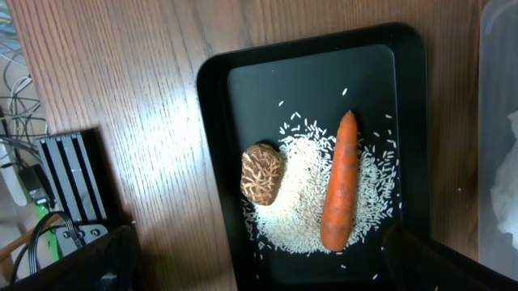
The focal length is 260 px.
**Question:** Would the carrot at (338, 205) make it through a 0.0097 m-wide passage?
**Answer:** no

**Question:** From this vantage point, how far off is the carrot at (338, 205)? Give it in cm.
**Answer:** Depth: 25 cm.

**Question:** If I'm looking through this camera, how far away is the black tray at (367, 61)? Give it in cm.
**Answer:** The depth is 24 cm.

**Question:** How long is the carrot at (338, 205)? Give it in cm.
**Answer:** Estimated 13 cm.

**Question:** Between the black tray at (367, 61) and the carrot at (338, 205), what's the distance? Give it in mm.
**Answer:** I'd say 137 mm.

